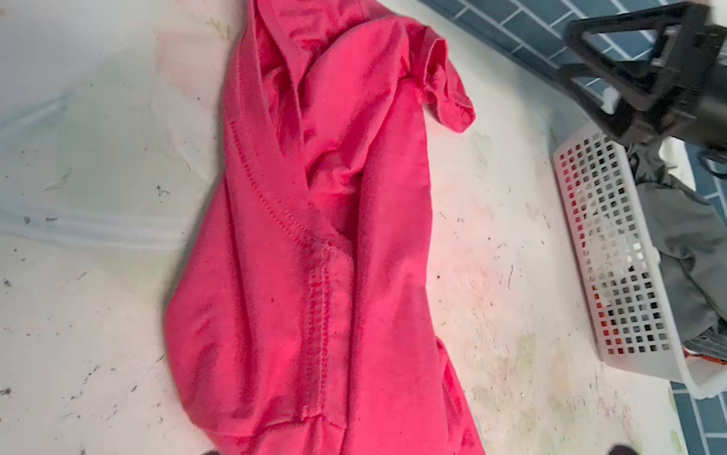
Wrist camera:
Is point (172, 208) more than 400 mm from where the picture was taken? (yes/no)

no

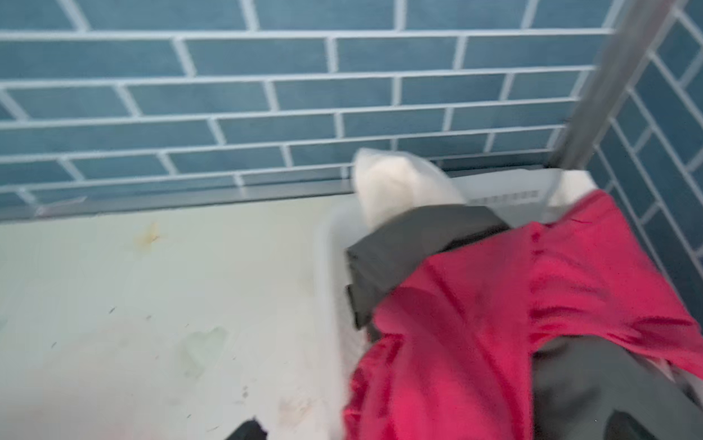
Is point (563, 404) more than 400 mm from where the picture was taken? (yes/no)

no

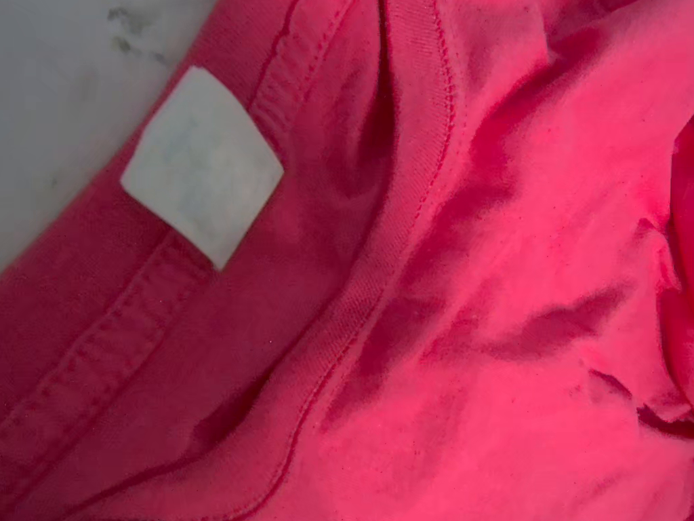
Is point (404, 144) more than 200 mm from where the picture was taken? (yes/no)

no

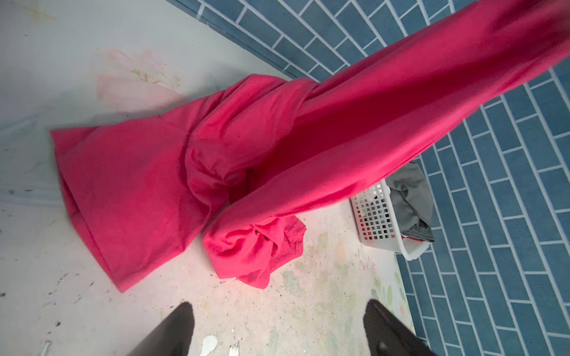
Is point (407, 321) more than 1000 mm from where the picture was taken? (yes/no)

no

